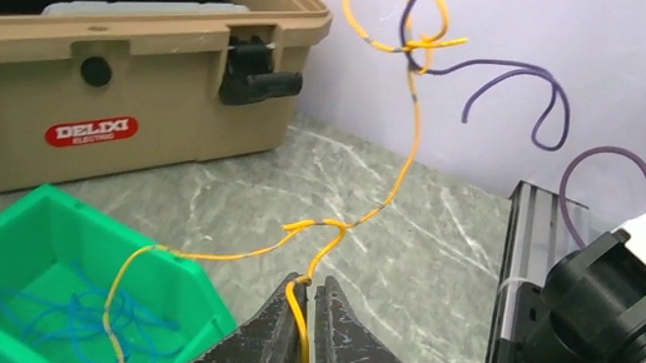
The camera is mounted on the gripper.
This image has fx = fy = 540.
what depth is the green bin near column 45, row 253 at
Roughly is fine. Tell me briefly. Answer: Its depth is about 0.43 m.
How far apart sideways are the gripper tips and the green bin, and in what direction? Roughly is fine. Tell me briefly. Answer: Just about 0.22 m left.
